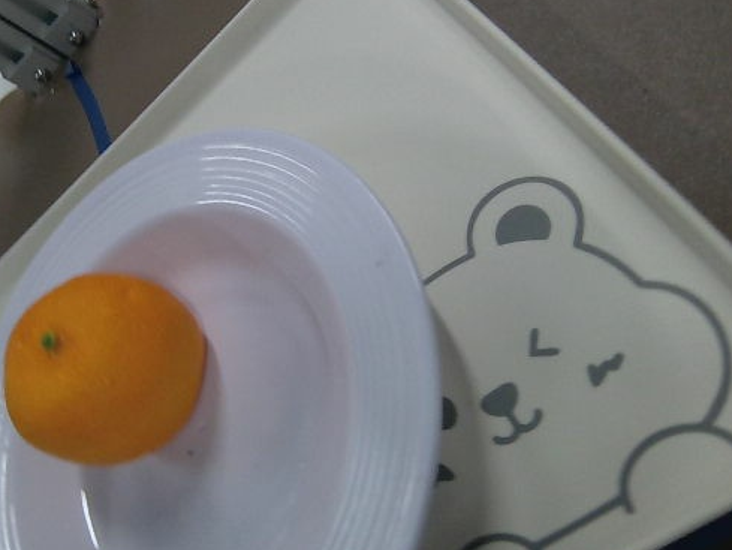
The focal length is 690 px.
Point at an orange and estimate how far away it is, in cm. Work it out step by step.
Location: (105, 352)
Edges: (4, 359), (201, 378)
Apparent size = sqrt((201 - 4)**2 + (378 - 359)**2) = 198 px
Real size ~ 6.4 cm
Depth = focal length * real size / apparent size = 690 * 6.4 / 198 = 22.3 cm
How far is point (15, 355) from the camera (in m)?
0.215
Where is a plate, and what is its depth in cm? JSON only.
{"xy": [282, 294], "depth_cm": 23.1}
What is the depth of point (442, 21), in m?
0.262
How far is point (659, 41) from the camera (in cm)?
21.0
